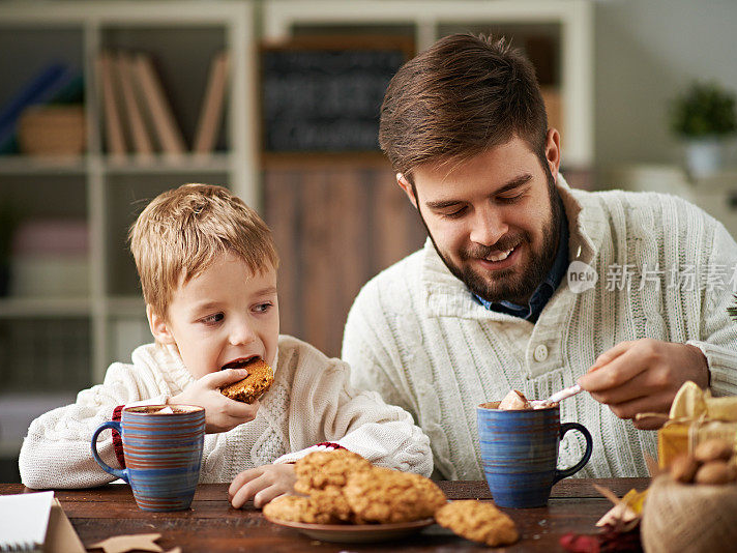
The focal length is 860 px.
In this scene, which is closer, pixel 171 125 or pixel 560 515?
pixel 560 515

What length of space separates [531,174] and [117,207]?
2.64m

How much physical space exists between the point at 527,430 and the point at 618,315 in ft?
2.13

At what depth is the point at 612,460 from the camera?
4.85ft

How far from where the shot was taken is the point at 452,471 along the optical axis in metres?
1.54

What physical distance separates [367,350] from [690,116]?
7.66ft

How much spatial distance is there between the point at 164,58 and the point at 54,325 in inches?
48.3

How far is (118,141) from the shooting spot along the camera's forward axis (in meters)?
3.42

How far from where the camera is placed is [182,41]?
368 cm

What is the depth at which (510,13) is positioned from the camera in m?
3.34

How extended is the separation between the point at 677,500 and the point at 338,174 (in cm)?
270

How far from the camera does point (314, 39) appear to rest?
3.31 m

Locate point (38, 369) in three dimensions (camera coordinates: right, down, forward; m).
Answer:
(-1.40, 0.39, 3.66)

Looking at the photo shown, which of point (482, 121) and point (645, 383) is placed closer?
point (645, 383)

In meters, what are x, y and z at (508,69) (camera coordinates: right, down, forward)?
(0.23, -0.34, 1.40)

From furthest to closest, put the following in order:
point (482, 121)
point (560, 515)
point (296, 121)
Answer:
1. point (296, 121)
2. point (482, 121)
3. point (560, 515)

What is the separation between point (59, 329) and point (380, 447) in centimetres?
286

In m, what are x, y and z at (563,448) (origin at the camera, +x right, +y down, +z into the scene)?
(0.34, 0.30, 1.48)

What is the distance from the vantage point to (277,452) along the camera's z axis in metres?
1.27

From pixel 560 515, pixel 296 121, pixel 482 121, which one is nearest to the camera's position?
pixel 560 515

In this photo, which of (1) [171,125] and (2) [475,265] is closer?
(2) [475,265]

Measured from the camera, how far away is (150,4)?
342cm

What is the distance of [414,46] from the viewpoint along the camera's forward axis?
11.0 feet
